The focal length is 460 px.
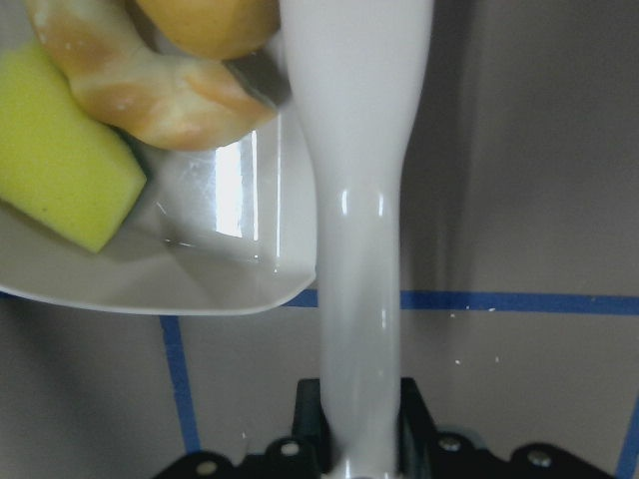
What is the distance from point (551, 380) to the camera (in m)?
0.228

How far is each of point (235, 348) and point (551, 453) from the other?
16.6 cm

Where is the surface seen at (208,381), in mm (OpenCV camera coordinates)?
(-61, 76, 250)

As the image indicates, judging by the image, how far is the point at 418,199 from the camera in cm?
20.0

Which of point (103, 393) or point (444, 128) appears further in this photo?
point (103, 393)

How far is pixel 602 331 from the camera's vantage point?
0.215m

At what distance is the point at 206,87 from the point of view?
16.6 centimetres

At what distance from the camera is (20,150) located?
0.562ft

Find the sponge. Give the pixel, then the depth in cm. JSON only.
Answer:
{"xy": [54, 164], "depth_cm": 17.6}

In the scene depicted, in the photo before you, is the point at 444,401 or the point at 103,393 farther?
the point at 103,393

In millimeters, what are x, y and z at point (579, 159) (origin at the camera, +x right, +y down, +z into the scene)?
(105, -33, 187)

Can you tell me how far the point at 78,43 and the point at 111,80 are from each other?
0.015 m

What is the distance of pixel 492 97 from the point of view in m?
0.182

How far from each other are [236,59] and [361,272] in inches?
4.21

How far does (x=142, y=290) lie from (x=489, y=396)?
0.177 metres

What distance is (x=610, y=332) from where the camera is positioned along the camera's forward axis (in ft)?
0.706

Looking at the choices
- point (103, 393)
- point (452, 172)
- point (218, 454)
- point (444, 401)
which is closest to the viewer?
point (218, 454)

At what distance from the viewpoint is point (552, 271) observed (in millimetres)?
206
